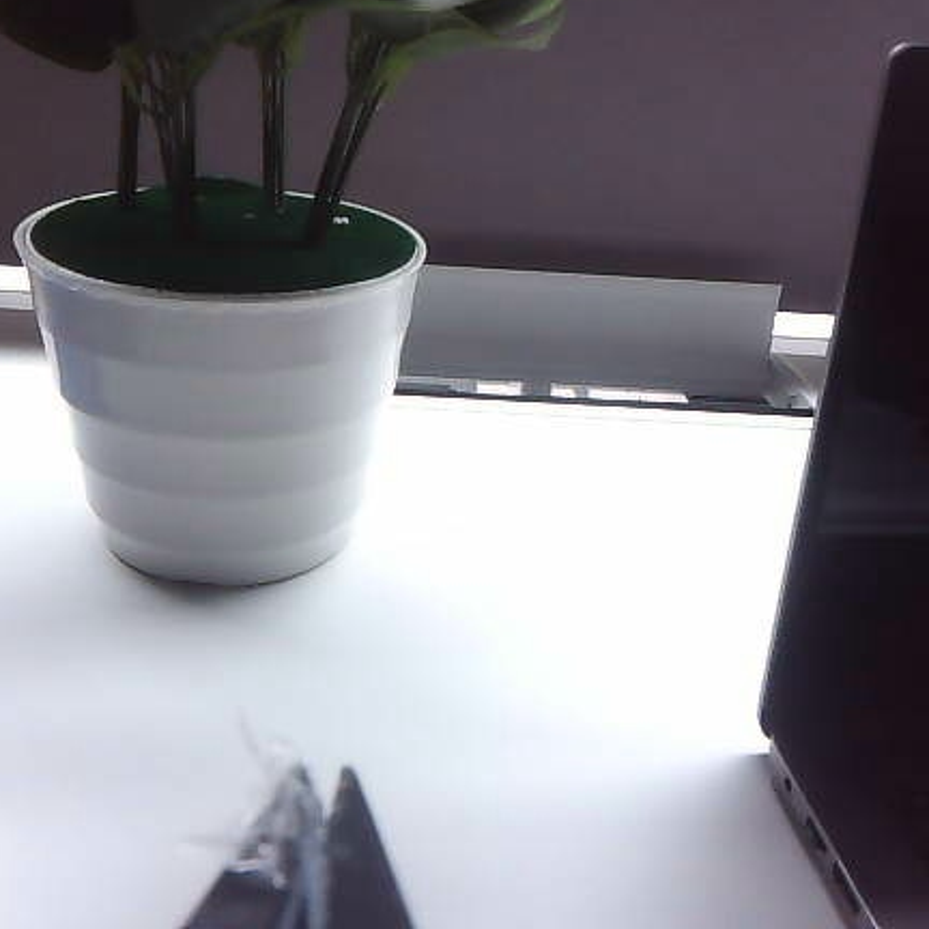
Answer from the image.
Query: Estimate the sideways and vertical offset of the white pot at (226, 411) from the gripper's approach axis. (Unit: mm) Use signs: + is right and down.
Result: [-61, 91]
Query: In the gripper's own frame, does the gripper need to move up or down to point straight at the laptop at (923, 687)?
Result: down
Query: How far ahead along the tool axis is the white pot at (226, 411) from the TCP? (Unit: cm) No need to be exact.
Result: 24
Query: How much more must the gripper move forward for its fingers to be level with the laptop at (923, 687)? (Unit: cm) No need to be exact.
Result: 17
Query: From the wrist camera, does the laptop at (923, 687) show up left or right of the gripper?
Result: right
